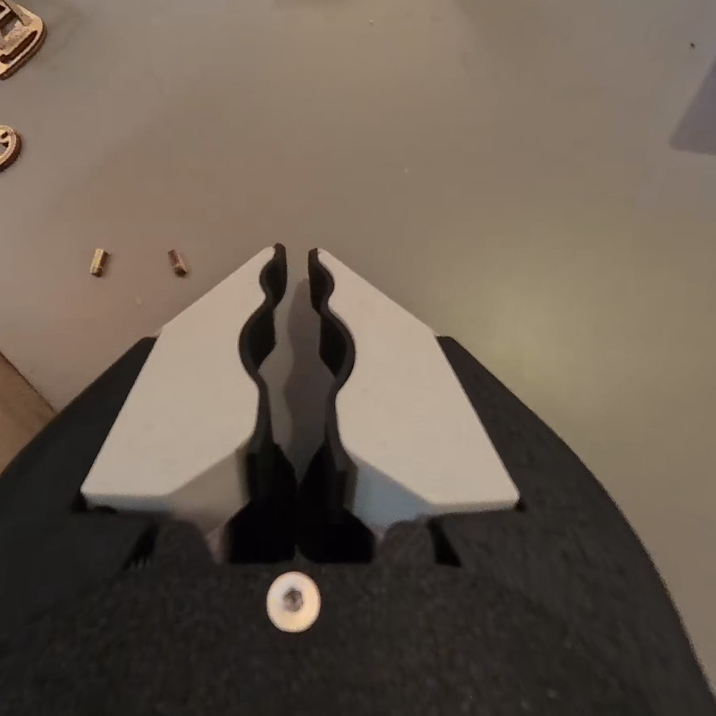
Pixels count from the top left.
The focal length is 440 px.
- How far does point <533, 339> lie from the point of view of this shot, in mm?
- 159 millimetres from the camera.
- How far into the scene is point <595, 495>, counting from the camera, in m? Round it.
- 0.07 metres.
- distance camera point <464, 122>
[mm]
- I'd say 177 millimetres.
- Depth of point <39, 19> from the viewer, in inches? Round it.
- 7 inches.
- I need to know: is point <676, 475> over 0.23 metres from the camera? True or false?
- False
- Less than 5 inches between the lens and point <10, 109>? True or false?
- False
